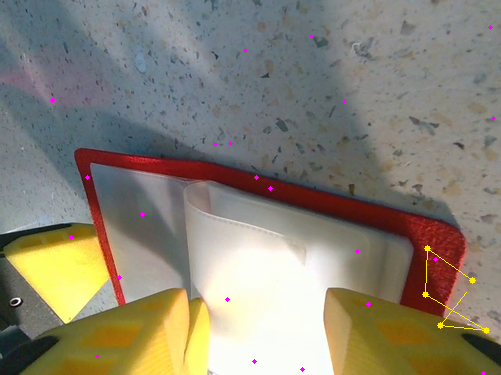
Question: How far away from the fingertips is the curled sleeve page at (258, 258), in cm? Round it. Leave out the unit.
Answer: 2

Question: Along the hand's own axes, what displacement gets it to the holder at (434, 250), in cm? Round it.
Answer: right: 5 / up: 2 / back: 0

